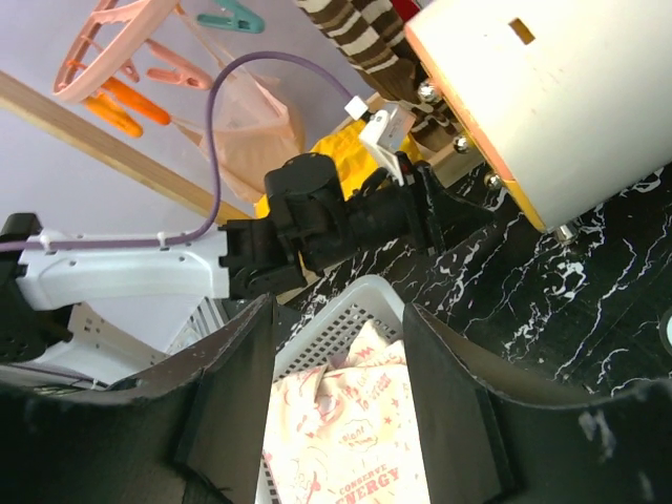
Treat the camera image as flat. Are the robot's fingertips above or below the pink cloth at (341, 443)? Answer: above
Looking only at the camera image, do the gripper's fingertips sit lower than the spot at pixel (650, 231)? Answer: yes
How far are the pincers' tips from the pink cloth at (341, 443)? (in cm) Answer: 30.4
